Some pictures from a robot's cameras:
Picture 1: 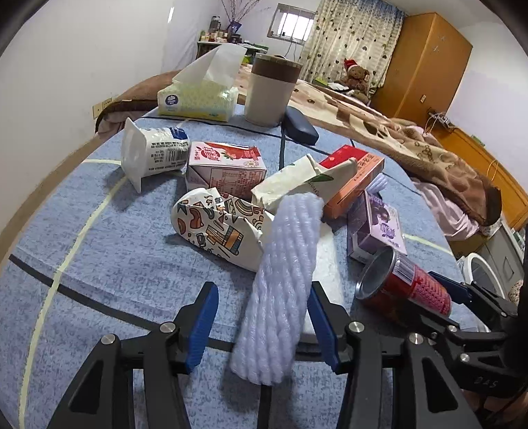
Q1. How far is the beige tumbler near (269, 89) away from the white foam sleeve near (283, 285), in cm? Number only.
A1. 32.5

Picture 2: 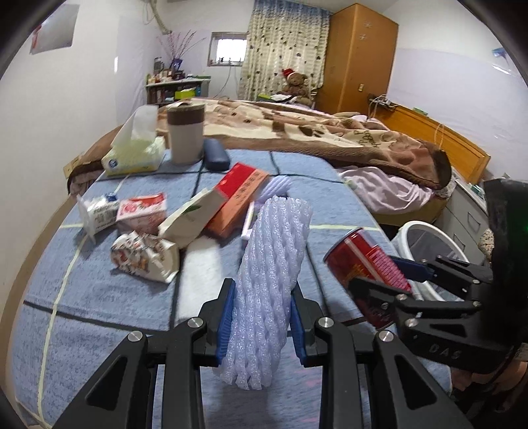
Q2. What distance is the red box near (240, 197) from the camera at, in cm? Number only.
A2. 25.7

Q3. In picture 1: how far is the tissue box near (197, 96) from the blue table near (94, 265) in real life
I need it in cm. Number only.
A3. 29.5

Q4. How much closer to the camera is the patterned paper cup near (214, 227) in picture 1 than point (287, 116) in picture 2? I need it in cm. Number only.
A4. 94.6

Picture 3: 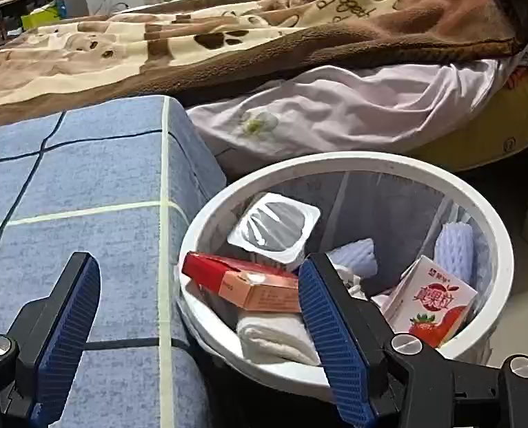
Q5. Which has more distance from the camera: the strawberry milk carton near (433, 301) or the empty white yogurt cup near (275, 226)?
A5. empty white yogurt cup

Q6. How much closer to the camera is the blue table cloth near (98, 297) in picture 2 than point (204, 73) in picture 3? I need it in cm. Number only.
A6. 51.1

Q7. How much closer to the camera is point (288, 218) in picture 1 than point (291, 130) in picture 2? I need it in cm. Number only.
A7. 75.5

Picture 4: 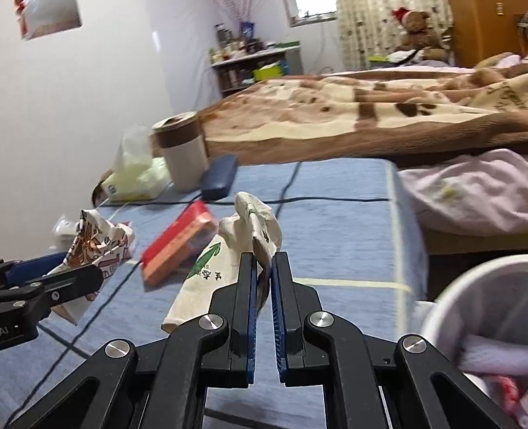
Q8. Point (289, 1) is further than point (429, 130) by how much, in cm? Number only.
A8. 166.7

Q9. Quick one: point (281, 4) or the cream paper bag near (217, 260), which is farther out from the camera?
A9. point (281, 4)

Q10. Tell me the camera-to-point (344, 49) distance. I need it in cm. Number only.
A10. 224.1

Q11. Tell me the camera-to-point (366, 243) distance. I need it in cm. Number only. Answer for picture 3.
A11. 36.6

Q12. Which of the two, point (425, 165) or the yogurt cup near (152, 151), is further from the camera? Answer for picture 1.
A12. point (425, 165)

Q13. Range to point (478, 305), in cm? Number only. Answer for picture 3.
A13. 25.8

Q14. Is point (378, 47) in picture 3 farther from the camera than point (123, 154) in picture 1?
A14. Yep.

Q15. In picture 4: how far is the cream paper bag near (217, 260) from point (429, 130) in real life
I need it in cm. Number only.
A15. 56.8

